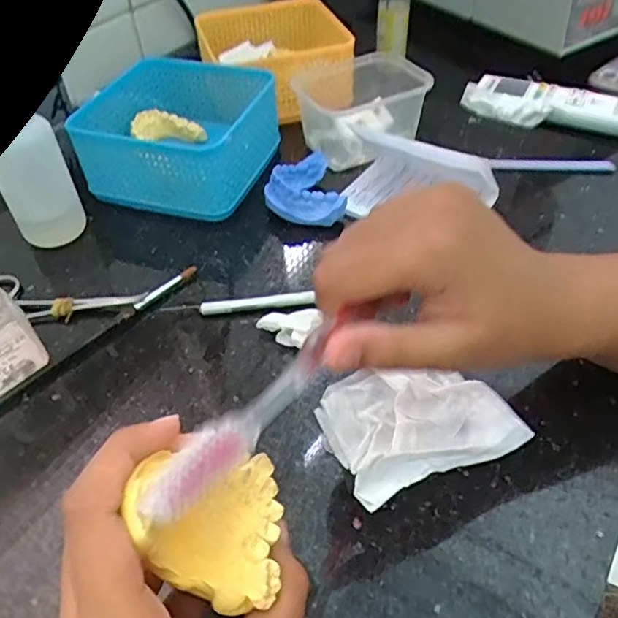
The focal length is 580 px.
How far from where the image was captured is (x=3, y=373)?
0.342 metres

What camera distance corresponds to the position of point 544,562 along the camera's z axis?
263 mm

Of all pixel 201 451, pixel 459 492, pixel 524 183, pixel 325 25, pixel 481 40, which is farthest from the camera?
pixel 481 40

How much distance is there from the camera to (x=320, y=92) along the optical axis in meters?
0.540

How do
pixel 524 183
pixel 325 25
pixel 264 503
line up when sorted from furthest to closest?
pixel 325 25
pixel 524 183
pixel 264 503

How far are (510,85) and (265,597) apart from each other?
542 millimetres

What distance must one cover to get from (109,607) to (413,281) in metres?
0.144

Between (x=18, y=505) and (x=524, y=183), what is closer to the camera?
(x=18, y=505)

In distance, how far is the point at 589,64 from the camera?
24.45 inches

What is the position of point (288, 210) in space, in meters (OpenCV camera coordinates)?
(-0.016, -0.075, 0.436)

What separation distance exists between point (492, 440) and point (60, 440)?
0.234 m

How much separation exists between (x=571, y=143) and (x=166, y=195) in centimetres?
38.3

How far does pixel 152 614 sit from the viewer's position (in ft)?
0.537

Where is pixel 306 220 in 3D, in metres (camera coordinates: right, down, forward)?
(-0.002, -0.067, 0.436)

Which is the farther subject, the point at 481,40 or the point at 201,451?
the point at 481,40

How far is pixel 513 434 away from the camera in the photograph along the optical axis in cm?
30.5

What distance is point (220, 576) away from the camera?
0.192 meters

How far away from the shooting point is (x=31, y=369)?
34.9cm

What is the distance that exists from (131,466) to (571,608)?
7.90 inches

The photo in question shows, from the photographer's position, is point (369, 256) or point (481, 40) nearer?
point (369, 256)

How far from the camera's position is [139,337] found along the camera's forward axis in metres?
0.365

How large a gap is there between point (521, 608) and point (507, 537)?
3.1 cm

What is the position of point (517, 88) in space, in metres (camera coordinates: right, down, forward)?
(0.206, -0.217, 0.568)
